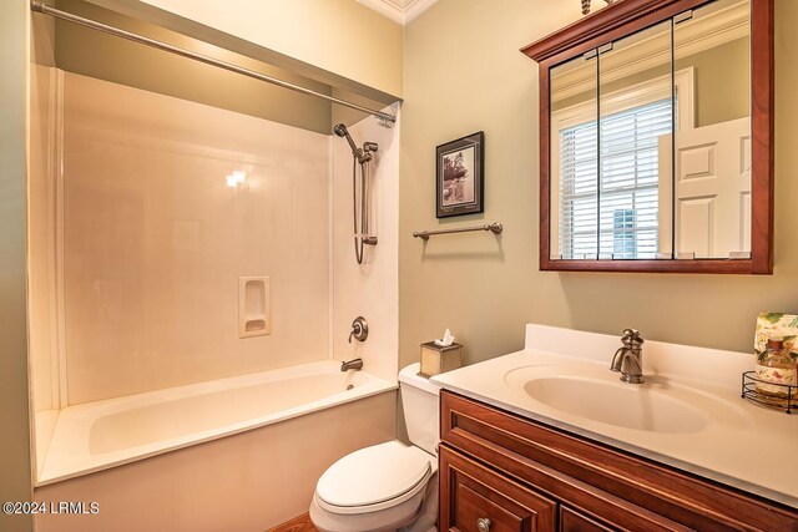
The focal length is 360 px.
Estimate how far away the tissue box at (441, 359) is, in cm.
164.9
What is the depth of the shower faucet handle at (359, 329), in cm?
240.4
